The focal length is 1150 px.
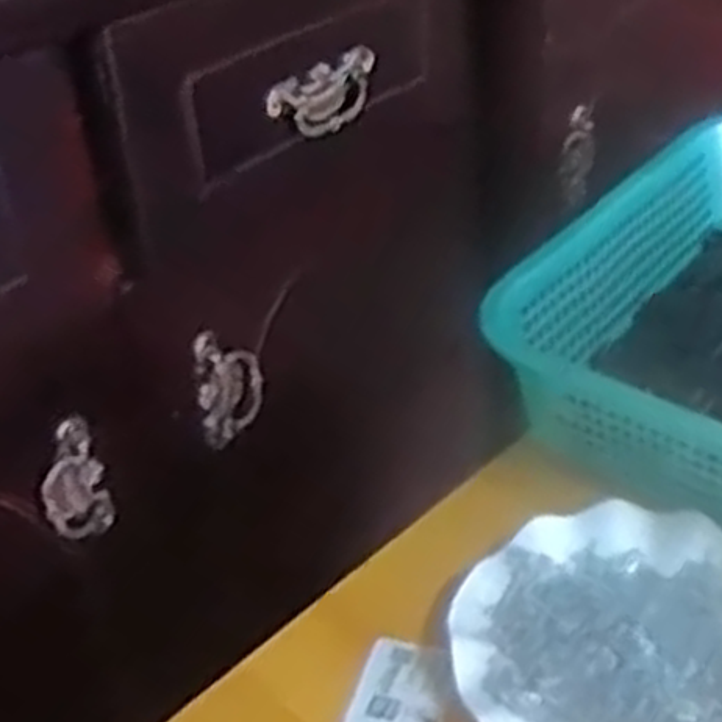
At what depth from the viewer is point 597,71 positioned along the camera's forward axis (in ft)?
2.961

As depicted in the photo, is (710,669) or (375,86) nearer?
(710,669)

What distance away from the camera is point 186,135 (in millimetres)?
659

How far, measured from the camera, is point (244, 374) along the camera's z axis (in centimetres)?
78.4

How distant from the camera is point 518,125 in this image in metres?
0.885

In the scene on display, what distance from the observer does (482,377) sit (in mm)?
1005

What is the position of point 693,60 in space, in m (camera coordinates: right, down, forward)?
(0.299, -0.270, 0.991)

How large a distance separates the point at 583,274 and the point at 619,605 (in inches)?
9.92

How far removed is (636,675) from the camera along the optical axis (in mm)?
596

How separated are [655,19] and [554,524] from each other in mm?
477

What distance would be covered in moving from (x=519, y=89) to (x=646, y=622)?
16.77 inches

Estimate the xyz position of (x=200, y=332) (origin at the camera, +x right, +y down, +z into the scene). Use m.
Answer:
(-0.098, -0.020, 0.748)

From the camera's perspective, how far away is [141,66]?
60.9cm

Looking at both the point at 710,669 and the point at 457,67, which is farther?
the point at 457,67

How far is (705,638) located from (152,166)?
15.44 inches

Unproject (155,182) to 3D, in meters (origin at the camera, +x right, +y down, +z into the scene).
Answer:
(-0.113, -0.101, 0.660)

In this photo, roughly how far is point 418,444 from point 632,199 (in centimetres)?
30.2

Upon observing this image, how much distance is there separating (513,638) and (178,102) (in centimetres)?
33.8

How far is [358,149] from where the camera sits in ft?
2.533

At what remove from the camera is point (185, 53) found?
625 mm
